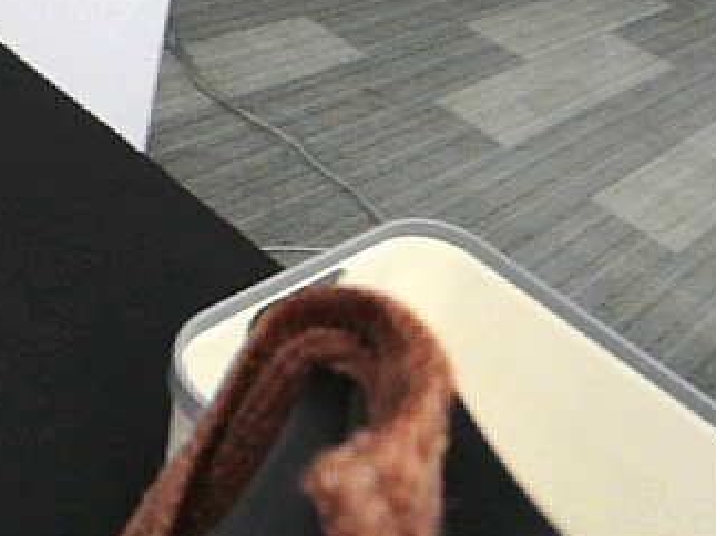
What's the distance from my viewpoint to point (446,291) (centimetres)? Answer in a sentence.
From the lens, point (446,291) is about 76.2 centimetres away.

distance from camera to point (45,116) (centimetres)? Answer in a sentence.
Measured from the camera, point (45,116) is 109.2 centimetres away.

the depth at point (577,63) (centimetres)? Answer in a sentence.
Relative to the camera, point (577,63) sits at a depth of 320.0 centimetres.

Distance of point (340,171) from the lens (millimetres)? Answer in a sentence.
The distance from the camera to point (340,171) is 2475 millimetres.

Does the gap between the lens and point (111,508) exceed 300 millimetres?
yes

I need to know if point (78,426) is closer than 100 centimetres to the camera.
yes

